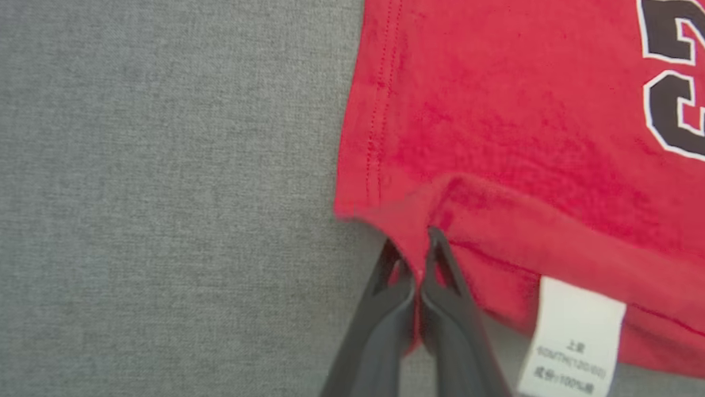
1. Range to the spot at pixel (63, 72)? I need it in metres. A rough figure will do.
Approximately 0.18 m.
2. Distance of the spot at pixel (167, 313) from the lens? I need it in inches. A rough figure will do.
About 6 in.
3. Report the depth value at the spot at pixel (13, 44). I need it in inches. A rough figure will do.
I'd say 7 in.
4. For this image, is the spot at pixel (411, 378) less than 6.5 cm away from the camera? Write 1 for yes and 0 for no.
0
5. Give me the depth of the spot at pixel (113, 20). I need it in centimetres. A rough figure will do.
Maybe 18 cm.
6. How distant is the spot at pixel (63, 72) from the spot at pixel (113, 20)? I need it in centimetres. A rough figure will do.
Somewhere around 3 cm.
